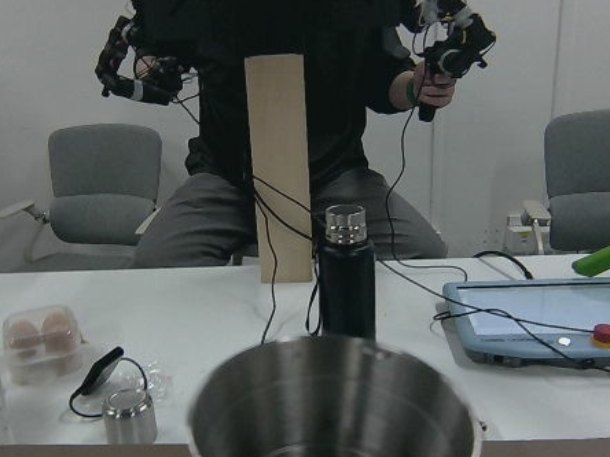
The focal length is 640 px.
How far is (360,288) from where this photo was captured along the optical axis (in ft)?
2.321

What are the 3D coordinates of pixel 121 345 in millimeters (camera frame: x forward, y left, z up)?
(851, 249, -159)

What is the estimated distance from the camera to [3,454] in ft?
1.630

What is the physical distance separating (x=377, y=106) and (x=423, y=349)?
609mm

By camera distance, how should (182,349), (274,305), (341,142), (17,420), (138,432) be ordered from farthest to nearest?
(341,142)
(274,305)
(182,349)
(17,420)
(138,432)

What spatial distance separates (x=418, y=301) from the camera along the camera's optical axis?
3.122 feet

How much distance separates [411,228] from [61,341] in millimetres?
733

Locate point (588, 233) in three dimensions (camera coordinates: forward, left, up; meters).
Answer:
(1.746, -0.751, -0.016)

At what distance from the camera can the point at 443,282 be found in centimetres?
101.0

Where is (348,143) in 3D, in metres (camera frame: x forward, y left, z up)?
(1.311, -0.087, 0.172)

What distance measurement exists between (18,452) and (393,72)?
3.138ft

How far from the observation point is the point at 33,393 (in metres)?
0.721

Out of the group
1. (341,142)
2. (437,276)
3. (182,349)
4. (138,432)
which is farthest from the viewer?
(341,142)

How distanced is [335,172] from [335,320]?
2.102 feet

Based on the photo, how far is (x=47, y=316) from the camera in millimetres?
775

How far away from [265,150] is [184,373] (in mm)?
366

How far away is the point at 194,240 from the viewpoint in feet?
4.129

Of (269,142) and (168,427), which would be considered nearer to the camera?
(168,427)

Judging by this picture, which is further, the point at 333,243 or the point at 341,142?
the point at 341,142

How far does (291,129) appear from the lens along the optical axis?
972mm

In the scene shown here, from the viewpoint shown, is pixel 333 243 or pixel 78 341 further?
pixel 78 341

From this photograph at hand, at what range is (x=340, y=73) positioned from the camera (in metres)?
1.212

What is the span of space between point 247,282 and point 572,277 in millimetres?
498
